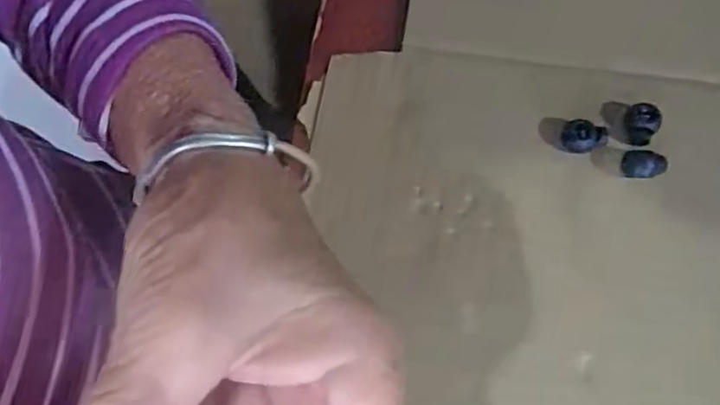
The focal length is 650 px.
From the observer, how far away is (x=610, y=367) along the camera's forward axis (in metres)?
0.26

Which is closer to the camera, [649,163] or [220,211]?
[220,211]

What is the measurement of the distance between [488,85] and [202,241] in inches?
7.78

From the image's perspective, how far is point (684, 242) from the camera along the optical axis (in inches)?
11.24

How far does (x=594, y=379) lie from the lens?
0.852 ft

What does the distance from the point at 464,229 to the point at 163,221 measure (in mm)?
158

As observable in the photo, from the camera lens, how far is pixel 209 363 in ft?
0.49

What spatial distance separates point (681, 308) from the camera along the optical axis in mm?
275

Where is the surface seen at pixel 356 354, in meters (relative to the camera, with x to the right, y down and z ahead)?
(-0.001, 0.035, 0.149)

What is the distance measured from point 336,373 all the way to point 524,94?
0.668ft

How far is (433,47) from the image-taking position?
33.1 cm

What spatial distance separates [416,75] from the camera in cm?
31.8

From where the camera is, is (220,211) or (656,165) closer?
(220,211)

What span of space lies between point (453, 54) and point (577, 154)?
8.0 centimetres

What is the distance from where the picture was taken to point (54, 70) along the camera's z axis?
235 mm

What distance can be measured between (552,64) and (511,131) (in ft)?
0.14

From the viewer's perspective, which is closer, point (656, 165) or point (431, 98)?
point (656, 165)

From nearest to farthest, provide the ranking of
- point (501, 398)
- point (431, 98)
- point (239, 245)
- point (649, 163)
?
point (239, 245) → point (501, 398) → point (649, 163) → point (431, 98)

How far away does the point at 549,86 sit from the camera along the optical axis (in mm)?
311

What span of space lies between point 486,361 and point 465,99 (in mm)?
124

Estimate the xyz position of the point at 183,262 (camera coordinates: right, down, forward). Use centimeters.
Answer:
(-4.2, 1.4, 15.3)

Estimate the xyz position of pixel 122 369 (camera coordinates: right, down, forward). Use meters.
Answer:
(-0.052, 0.037, 0.142)

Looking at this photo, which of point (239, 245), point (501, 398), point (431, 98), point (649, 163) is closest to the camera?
point (239, 245)
